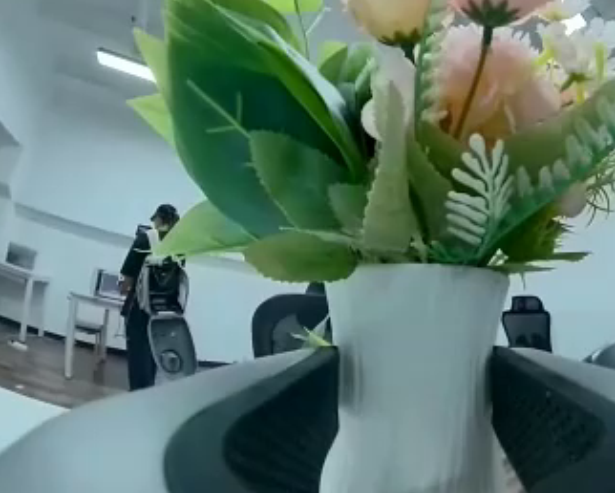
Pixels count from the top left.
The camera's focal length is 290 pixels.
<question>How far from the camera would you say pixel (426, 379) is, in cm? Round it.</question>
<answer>Roughly 8 cm.</answer>
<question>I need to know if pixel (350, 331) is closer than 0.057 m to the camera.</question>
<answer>No.</answer>
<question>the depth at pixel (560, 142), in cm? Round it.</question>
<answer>Roughly 6 cm.</answer>
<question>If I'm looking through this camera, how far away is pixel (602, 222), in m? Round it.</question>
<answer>Roughly 1.71 m.</answer>
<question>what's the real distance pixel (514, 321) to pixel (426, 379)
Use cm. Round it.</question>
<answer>Roughly 274 cm.</answer>
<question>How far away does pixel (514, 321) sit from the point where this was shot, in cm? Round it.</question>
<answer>Roughly 209 cm.</answer>
